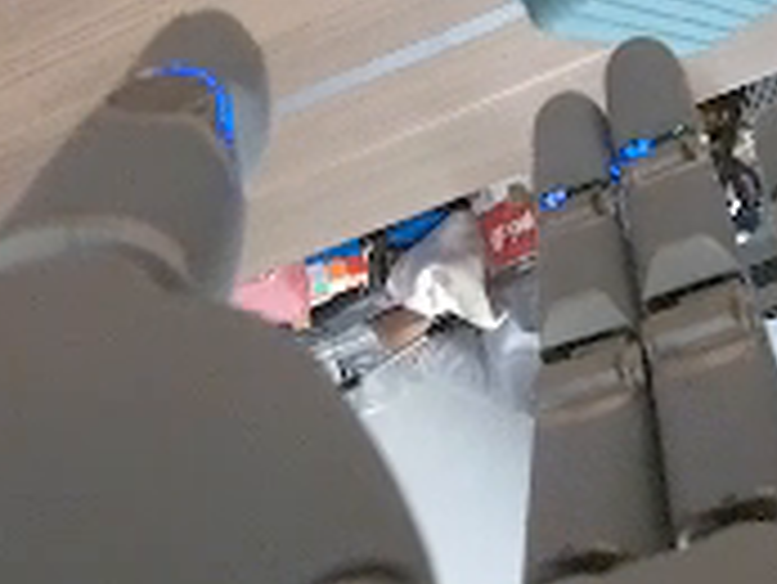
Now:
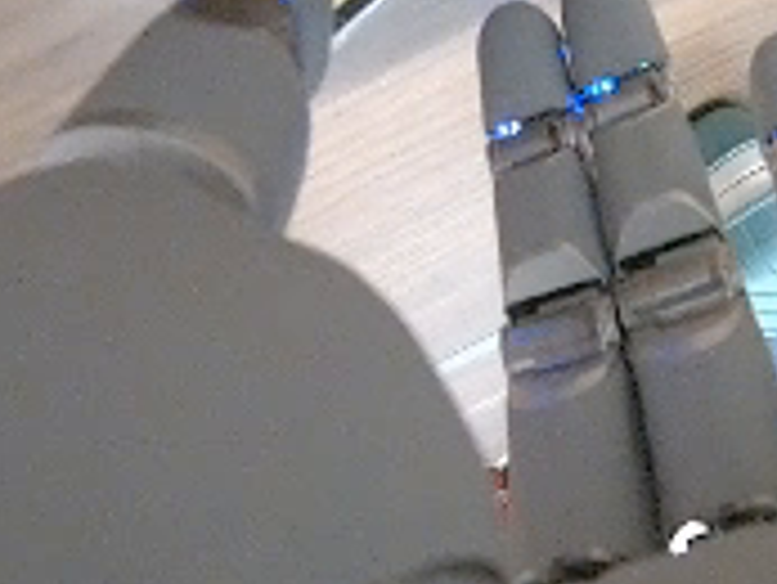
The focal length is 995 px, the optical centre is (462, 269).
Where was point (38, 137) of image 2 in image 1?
out of view
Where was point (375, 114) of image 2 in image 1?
out of view
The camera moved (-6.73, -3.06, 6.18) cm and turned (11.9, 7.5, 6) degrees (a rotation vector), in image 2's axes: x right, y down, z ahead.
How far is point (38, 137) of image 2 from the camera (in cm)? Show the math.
Match in image 1: out of view, so can't triangulate
Depth ≈ 15.5 cm
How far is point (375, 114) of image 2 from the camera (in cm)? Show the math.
Match in image 1: out of view, so can't triangulate
Depth ≈ 19.7 cm
